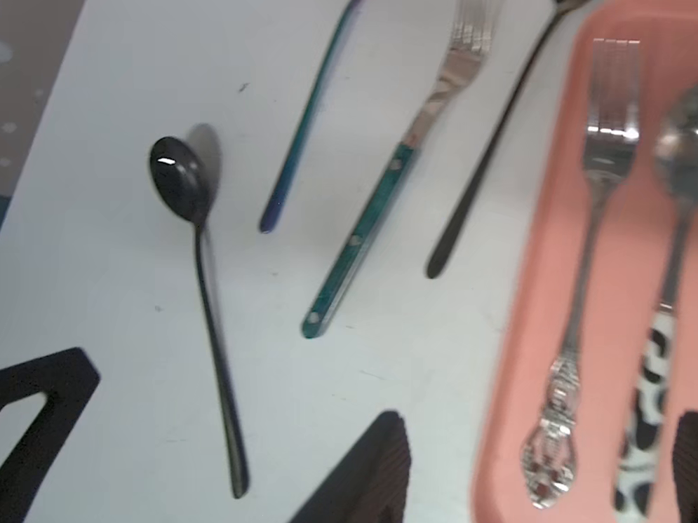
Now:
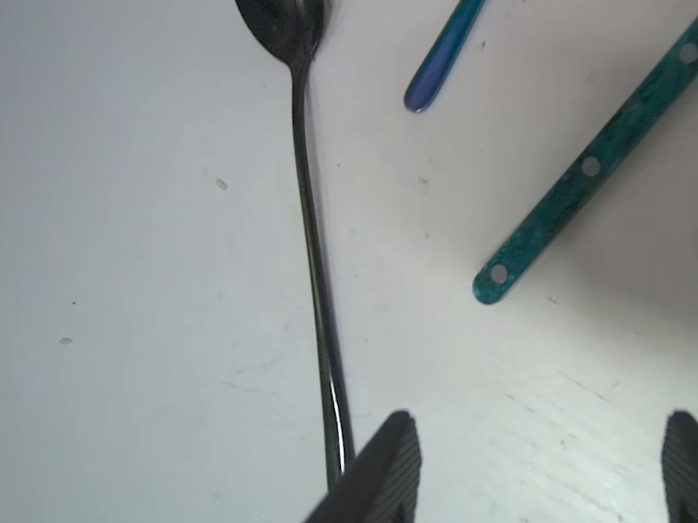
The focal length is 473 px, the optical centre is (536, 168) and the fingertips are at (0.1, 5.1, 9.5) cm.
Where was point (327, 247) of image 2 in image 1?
[222, 330]
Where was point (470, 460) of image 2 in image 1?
[313, 442]
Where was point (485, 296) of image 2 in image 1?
[308, 334]
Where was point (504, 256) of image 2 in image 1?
[315, 306]
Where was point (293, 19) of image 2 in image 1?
[190, 195]
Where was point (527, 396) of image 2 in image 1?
[341, 391]
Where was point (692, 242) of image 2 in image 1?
[416, 270]
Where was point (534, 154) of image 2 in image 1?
[331, 241]
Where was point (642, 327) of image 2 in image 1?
[397, 328]
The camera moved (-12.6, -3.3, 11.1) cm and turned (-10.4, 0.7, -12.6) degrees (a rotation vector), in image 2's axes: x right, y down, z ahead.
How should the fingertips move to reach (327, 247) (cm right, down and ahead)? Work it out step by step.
In image 1: (222, 330)
Lens distortion: small
Corrected for the turn = (222, 330) rotated by (10.4, -0.7, 12.6) degrees = (206, 170)
Shift in x = 206 − 327 = -121 px
Pixels from centre = 206 − 536 = -330 px
Depth = (focal length × move right − pixels from centre × move ahead) / shift = (473 × (-12.6) − (-330) × 11.1) / (-121) = (-5959.8 − (-3663)) / (-121) = -2296.8 / (-121) = 19.0 cm
Right of the camera ≈ -8.4 cm
Down from the camera ≈ 3.0 cm
Offset = (right, down, depth) − fingertips = (-8.4, 3.0, 19.0) − (0.1, 5.1, 9.5) = (-8.5, -2.1, 9.5) cm
Between the fingers? no
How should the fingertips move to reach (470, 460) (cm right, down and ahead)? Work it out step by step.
In image 1: (313, 442)
Lens distortion: small
Corrected for the turn = (313, 442) rotated by (10.4, -0.7, 12.6) degrees = (281, 289)
Shift in x = 281 − 470 = -189 px
Pixels from centre = 281 − 536 = -255 px
Depth = (focal length × move right − pixels from centre × move ahead) / shift = (473 × (-12.6) − (-255) × 11.1) / (-189) = (-5959.8 − (-2830.5)) / (-189) = -3129.3 / (-189) = 16.6 cm
Right of the camera ≈ -2.3 cm
Down from the camera ≈ 9.6 cm
Offset = (right, down, depth) − fingertips = (-2.3, 9.6, 16.6) − (0.1, 5.1, 9.5) = (-2.4, 4.5, 7.1) cm
Between the fingers? no
